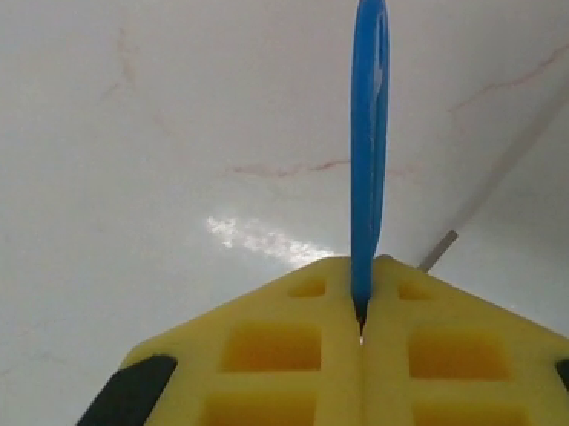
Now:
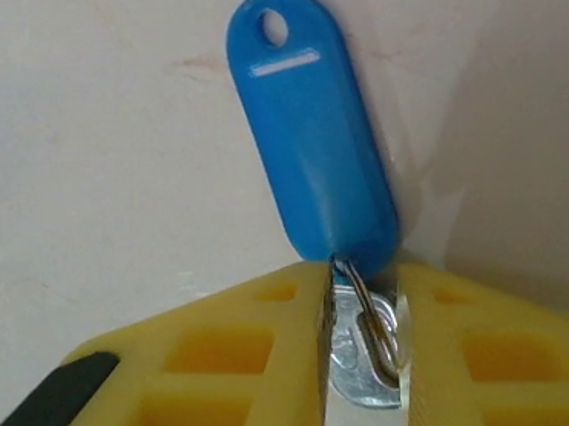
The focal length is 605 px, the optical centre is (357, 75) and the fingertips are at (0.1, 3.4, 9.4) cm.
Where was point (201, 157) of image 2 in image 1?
[242, 243]
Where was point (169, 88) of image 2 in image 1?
[219, 188]
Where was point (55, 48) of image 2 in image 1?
[115, 150]
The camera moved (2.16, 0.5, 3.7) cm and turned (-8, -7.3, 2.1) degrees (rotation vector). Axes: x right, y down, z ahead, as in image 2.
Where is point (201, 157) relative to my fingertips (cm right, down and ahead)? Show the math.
Same point in image 1: (242, 243)
Lens distortion: small
Corrected for the turn = (242, 243) rotated by (8, 7.3, -2.1) degrees = (327, 155)
Parallax in x = 327 − 201 = 126 px
Pixels from centre = 327 − 357 = -30 px
Depth = (focal length × move right − pixels from centre × move ahead) / parallax = (605 × 2.16 − (-30) × 3.7) / 126 = (1306.8 − (-111)) / 126 = 1417.8 / 126 = 11.3 cm
Right of the camera = (x − centre x) × depth / focal length = (201 − 357) × 11.3 / 605 = -2.9 cm
Down from the camera = (y − centre y) × depth / focal length = (157 − 75) × 11.3 / 605 = 1.5 cm
From the fingertips = (right, down, depth) − fingertips = (-2.9, 1.5, 11.3) − (0.1, 3.4, 9.4) = (-3.0, -1.9, 1.9) cm
Is that point where the fingertips would close? no
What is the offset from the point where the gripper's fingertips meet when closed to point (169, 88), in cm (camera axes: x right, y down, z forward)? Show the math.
Same point in image 1: (219, 188)
Lens distortion: small
Corrected for the turn = (219, 188) rotated by (8, 7.3, -2.1) degrees = (302, 104)
Parallax in x = 302 − 169 = 133 px
Pixels from centre = 302 − 357 = -55 px
Depth = (focal length × move right − pixels from centre × move ahead) / parallax = (605 × 2.16 − (-55) × 3.7) / 133 = (1306.8 − (-203.5)) / 133 = 1510.3 / 133 = 11.4 cm
Right of the camera = (x − centre x) × depth / focal length = (169 − 357) × 11.4 / 605 = -3.5 cm
Down from the camera = (y − centre y) × depth / focal length = (88 − 75) × 11.4 / 605 = 0.2 cm
From the fingertips = (right, down, depth) − fingertips = (-3.5, 0.2, 11.4) − (0.1, 3.4, 9.4) = (-3.6, -3.2, 2.0) cm
Is that point where the fingertips would close? no
